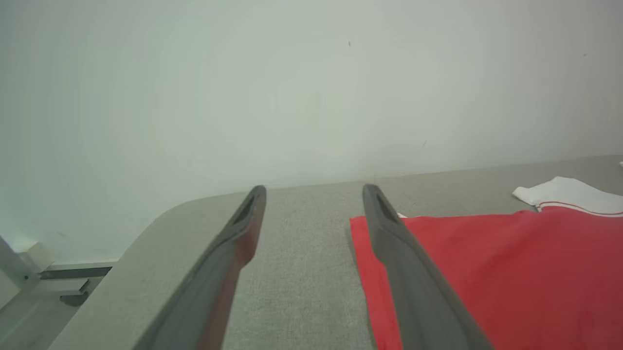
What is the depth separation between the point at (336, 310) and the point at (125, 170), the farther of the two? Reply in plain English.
Roughly 0.371 m.
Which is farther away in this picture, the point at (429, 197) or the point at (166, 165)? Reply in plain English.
Looks like the point at (166, 165).
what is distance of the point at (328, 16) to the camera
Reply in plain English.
The depth is 0.475 m.
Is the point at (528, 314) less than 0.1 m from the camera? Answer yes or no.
No.
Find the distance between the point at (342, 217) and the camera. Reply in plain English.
About 0.354 m.
